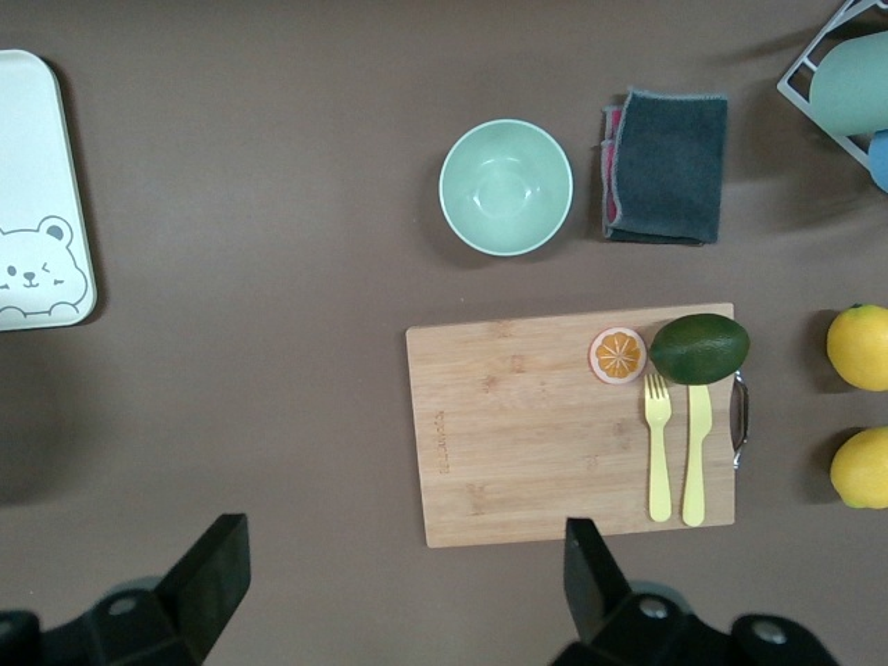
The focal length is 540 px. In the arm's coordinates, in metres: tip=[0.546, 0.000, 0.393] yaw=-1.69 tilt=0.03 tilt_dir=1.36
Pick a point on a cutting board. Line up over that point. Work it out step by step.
Cutting board: at (529, 443)
Spot straight below the gripper: (444, 351)
Error right in the picture ~ 0.087 m
Error up in the picture ~ -0.097 m
Picture right, in the arm's axes = (cos(yaw), sin(yaw)) = (cos(-1.69), sin(-1.69)) = (-0.119, -0.993)
Picture up, in the arm's axes = (-sin(yaw), cos(yaw)) = (0.993, -0.119)
Move = error right * picture right + error up * picture up = 0.087 * (-0.119, -0.993) + (-0.097) * (0.993, -0.119) = (-0.107, -0.075) m
Target = tip + move = (0.546, 0.000) + (-0.107, -0.075) = (0.439, -0.075) m
Length of the move = sqrt((-0.107)**2 + (-0.075)**2) = 0.131 m
Lined up to begin with (within 0.02 m)? 0.131 >= 0.02, so no
